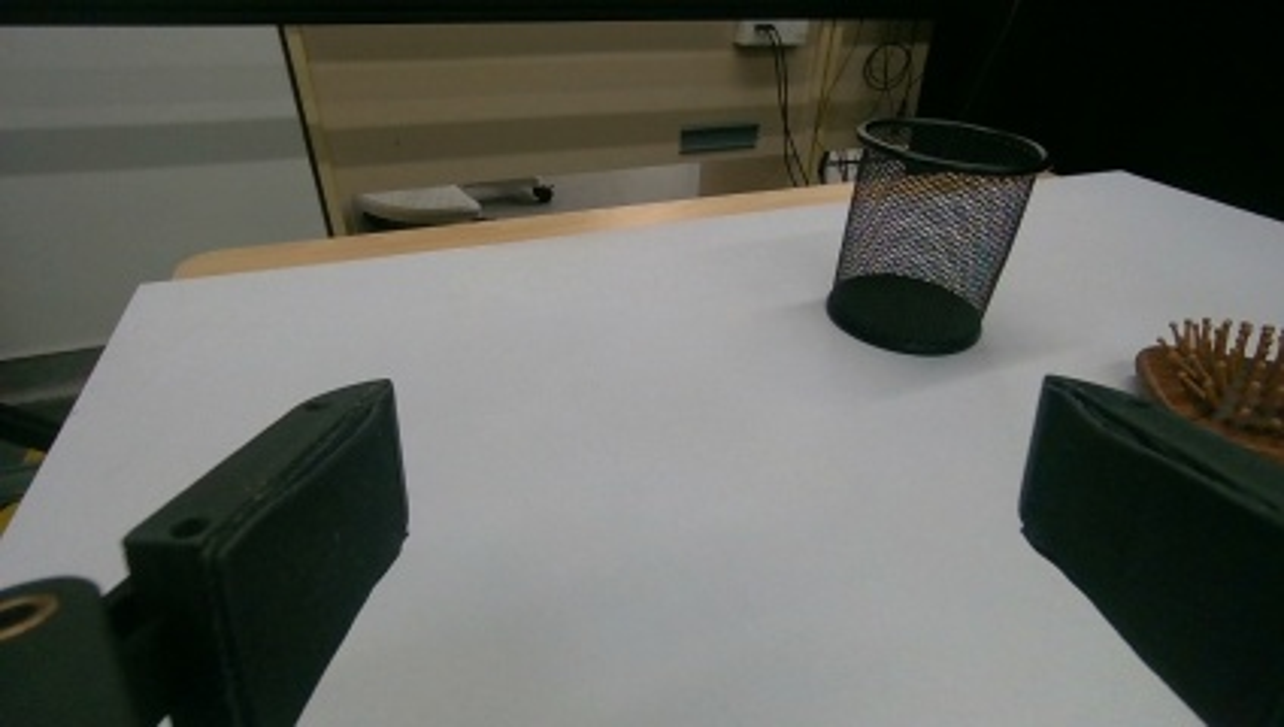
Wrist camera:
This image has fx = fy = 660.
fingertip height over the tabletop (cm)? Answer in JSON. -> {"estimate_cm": 10.8}
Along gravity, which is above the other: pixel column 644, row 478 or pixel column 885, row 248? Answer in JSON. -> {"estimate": "pixel column 885, row 248"}
